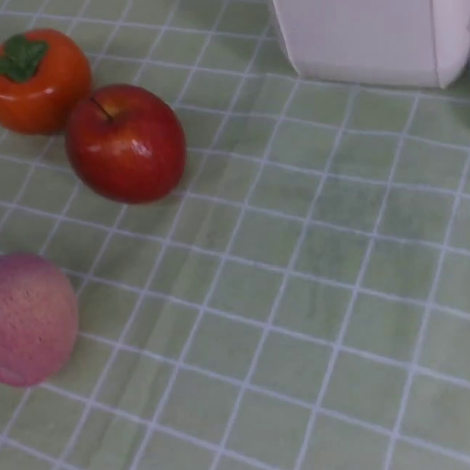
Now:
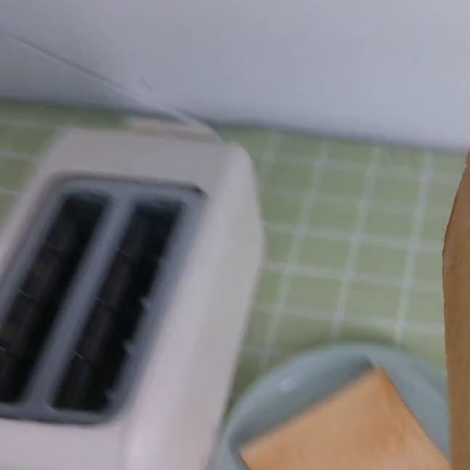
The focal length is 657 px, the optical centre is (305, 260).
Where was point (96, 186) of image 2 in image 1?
out of view
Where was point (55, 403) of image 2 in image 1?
out of view
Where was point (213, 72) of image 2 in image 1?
out of view
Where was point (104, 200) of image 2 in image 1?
out of view
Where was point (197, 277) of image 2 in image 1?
out of view
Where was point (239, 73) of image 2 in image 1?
out of view
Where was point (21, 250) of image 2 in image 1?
out of view
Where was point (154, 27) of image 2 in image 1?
out of view
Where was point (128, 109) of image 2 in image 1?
out of view
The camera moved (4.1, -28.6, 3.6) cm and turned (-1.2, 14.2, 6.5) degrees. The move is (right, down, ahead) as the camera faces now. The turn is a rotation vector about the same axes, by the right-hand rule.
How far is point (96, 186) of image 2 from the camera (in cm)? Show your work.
In image 1: out of view, so can't triangulate
Depth ~ 38.6 cm
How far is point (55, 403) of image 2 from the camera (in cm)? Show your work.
In image 1: out of view, so can't triangulate
Depth ~ 31.7 cm
